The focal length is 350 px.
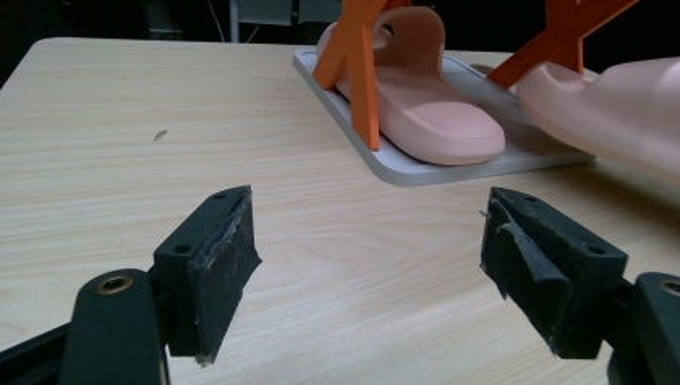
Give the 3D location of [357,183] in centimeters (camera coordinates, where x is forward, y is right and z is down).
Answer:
(24.9, 1.2, -0.6)

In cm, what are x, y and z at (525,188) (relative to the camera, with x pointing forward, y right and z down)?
(27.6, 14.6, -0.3)

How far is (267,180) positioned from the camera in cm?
23.7

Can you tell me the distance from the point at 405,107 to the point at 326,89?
4.01 inches

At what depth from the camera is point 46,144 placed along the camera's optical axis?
0.232 m

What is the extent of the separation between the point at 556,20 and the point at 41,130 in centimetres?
46.0

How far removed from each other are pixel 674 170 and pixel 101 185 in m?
0.364

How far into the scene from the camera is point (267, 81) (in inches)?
14.37

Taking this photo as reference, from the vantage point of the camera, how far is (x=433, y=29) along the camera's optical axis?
32.1 centimetres

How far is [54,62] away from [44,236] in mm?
245

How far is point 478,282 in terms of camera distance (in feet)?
0.634

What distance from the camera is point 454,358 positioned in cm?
15.7

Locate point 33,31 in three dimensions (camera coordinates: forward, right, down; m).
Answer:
(1.183, -1.038, -0.545)

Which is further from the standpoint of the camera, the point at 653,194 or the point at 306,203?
the point at 653,194

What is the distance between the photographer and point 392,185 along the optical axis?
0.833ft

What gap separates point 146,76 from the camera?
333 mm

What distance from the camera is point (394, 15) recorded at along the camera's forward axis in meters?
0.320

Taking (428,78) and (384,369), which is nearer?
(384,369)

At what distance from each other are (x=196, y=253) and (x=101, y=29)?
1847 mm

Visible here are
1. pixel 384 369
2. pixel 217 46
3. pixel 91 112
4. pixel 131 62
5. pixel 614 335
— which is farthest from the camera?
pixel 217 46

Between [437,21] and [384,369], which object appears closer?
[384,369]

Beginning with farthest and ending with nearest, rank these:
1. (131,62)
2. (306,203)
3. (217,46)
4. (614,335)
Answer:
(217,46) → (131,62) → (306,203) → (614,335)

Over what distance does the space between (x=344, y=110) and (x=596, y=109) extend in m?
0.193
